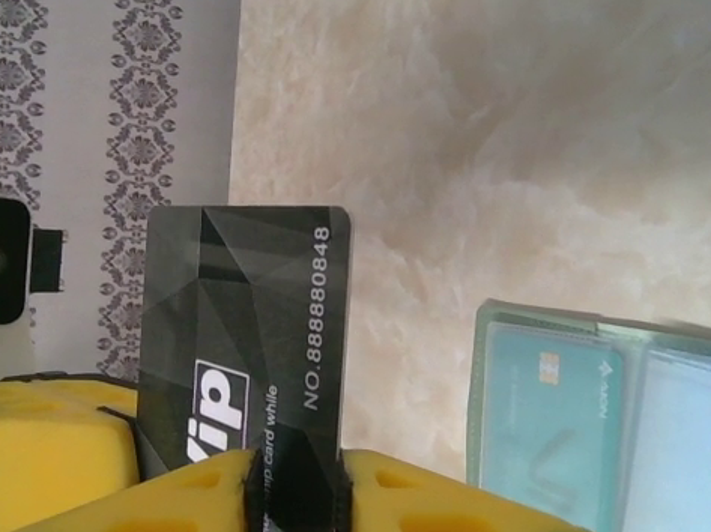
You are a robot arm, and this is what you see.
Loading items starting from the right side of the image, is the black VIP card near column 244, row 304 loaded after or before the teal card near column 555, row 383?
=> After
Pulled directly away from the camera, would the black VIP card near column 244, row 304 lead the way ahead of the teal card near column 555, row 383?
=> No
